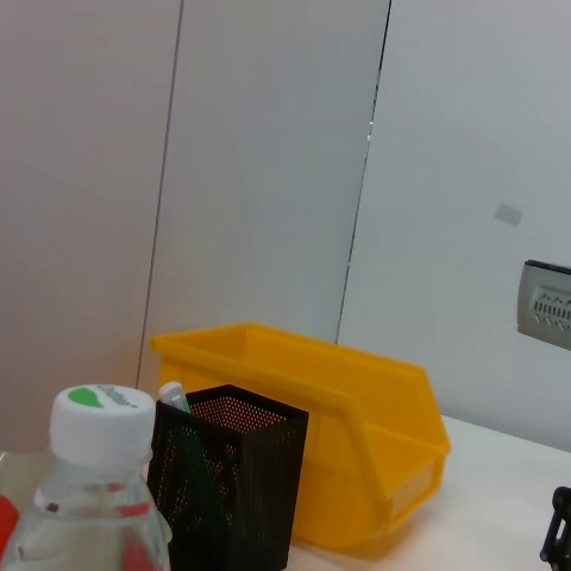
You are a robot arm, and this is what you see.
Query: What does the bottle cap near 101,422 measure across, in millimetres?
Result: Approximately 31 millimetres.
